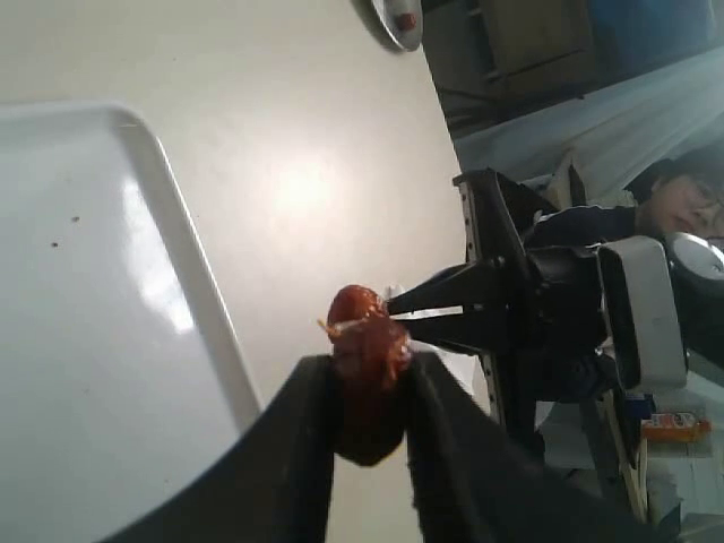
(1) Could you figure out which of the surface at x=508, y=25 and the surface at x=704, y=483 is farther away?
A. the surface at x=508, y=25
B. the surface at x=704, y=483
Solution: A
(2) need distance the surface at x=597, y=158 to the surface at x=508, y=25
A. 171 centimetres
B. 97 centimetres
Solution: A
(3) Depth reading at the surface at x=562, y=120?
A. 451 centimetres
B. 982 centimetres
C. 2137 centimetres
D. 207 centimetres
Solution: D
